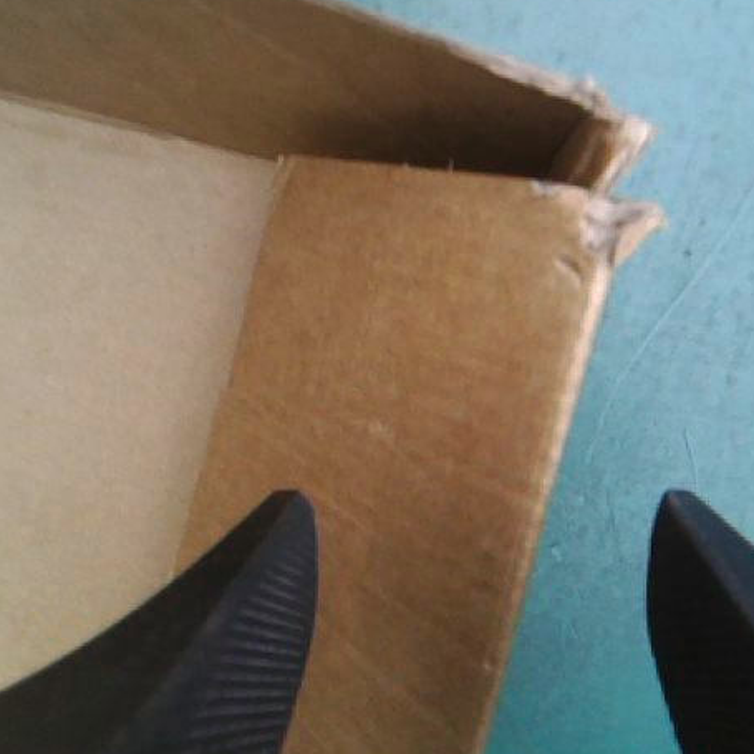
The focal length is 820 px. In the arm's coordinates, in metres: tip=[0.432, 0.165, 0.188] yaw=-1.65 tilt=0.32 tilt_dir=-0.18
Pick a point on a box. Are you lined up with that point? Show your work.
Box: at (237, 141)
Going straight down, the gripper lands at: (461, 433)
Gap right in the picture ≈ -0.059 m
Gap up in the picture ≈ 0.077 m
Picture right, in the arm's axes = (cos(yaw), sin(yaw)) = (cos(-1.65), sin(-1.65)) = (-0.079, -0.997)
Picture up, in the arm's axes = (-sin(yaw), cos(yaw)) = (0.997, -0.079)
Move = gap right × picture right + gap up × picture up = -0.059 × (-0.079, -0.997) + 0.077 × (0.997, -0.079) = (0.081, 0.053) m
New position = tip + move = (0.432, 0.165) + (0.081, 0.053) = (0.513, 0.218) m
Length of the move = √(0.081² + 0.053²) = 0.097 m
Lined up (within 0.02 m)? 0.097 ≥ 0.02, so no
